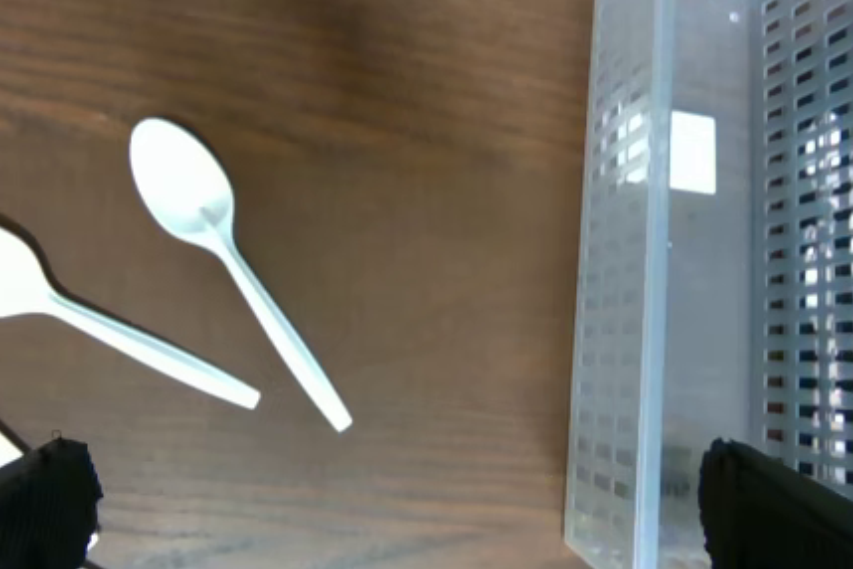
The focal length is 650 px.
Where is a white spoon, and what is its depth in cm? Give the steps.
Location: (179, 178)
Endpoints: (142, 124), (344, 428)
Size in pixels = √((344 − 142)² + (428 − 124)²) = 365 px
True size ≈ 17.3 cm
Depth = focal length × true size / size in pixels = 650 × 17.3 / 365 = 30.8 cm
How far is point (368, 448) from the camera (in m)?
0.31
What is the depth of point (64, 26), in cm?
31.1
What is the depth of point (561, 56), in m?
0.36
